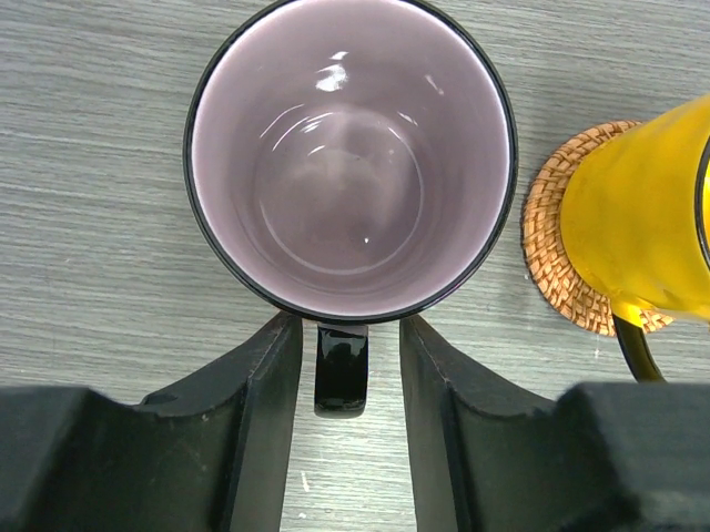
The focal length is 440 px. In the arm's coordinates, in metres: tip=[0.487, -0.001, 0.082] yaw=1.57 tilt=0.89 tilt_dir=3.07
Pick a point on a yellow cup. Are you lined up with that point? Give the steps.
Yellow cup: at (635, 216)
Going straight down, the gripper lands at: (348, 316)
Error right in the picture ≈ 0.099 m
Error up in the picture ≈ 0.036 m
Picture right, in the arm's axes = (cos(yaw), sin(yaw)) = (cos(1.57), sin(1.57)) = (0.001, 1.000)
Picture up, in the arm's axes = (-sin(yaw), cos(yaw)) = (-1.000, 0.001)
Move = error right · picture right + error up · picture up = 0.099 · (0.001, 1.000) + 0.036 · (-1.000, 0.001) = (-0.036, 0.099) m
New position = tip + move = (0.487, -0.001) + (-0.036, 0.099) = (0.451, 0.098) m
Distance to move = √((-0.036)² + 0.099²) = 0.105 m
Lined up (within 0.02 m)? 0.105 ≥ 0.02, so no
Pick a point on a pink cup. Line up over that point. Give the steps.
Pink cup: at (351, 149)
Going straight down, the gripper lands at: (348, 316)
Error right in the picture ≈ 0.002 m
Error up in the picture ≈ 0.065 m
Picture right, in the arm's axes = (cos(yaw), sin(yaw)) = (cos(1.57), sin(1.57)) = (0.001, 1.000)
Picture up, in the arm's axes = (-sin(yaw), cos(yaw)) = (-1.000, 0.001)
Move = error right · picture right + error up · picture up = 0.002 · (0.001, 1.000) + 0.065 · (-1.000, 0.001) = (-0.065, 0.002) m
New position = tip + move = (0.487, -0.001) + (-0.065, 0.002) = (0.422, 0.001) m
Distance to move = √((-0.065)² + 0.002²) = 0.065 m
Lined up already (within 0.02 m)? 0.065 ≥ 0.02, so no
